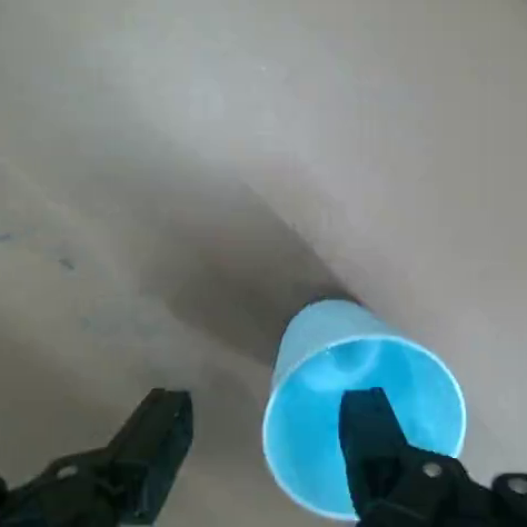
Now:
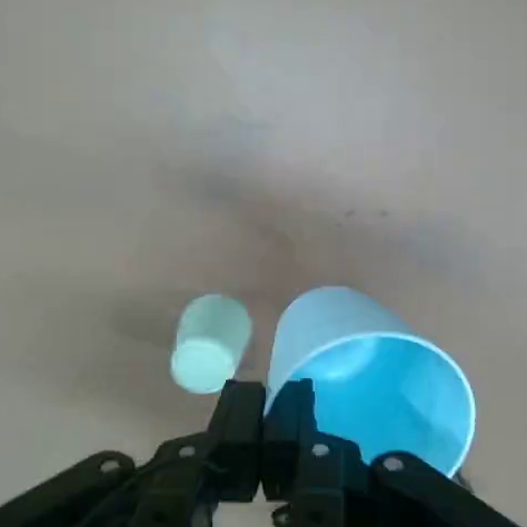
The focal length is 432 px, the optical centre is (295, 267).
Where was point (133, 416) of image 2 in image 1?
out of view
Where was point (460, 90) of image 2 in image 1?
[271, 102]
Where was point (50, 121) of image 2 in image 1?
out of view
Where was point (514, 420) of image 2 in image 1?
out of view
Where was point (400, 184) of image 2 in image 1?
[118, 220]
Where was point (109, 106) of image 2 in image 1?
out of view
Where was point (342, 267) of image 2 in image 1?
out of view
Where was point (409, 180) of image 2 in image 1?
[136, 220]
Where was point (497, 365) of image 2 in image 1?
out of view
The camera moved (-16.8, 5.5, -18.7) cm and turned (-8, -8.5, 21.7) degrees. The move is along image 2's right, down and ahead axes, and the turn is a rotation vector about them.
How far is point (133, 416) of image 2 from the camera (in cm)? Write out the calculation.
Match in image 1: out of view, so can't triangulate
Depth ≈ 48.4 cm
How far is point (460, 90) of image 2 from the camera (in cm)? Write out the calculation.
Match in image 1: (271, 102)
Lens distortion: small
Corrected for the turn = (271, 102) rotated by (8, 8.5, -21.7) degrees = (260, 42)
Disparity in x = 260 − 460 = -200 px
Pixels from centre = 260 − 295 = -35 px
Depth = (focal length × move right − pixels from centre × move ahead) ÷ disparity = (432 × (-16.8) − (-35) × (-18.7)) ÷ (-200) = (-7257.6 − 654.5) ÷ (-200) = -7912.1 ÷ (-200) = 39.6 cm
